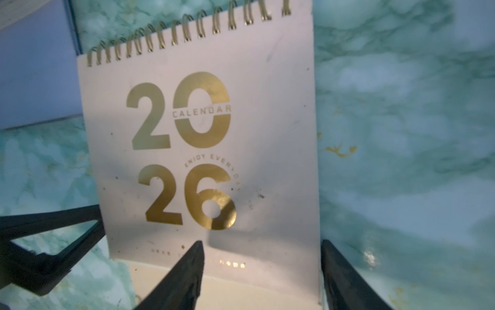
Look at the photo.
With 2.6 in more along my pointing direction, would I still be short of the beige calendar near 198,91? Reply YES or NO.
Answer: NO.
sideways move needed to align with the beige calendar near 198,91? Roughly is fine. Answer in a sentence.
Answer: Centering the tool tip on the beige calendar near 198,91 calls for a sideways translation of 0.03 m left.
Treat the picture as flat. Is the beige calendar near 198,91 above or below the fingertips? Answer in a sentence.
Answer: In the picture, the beige calendar near 198,91 is above the fingertips.
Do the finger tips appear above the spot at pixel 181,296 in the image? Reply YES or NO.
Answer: YES.
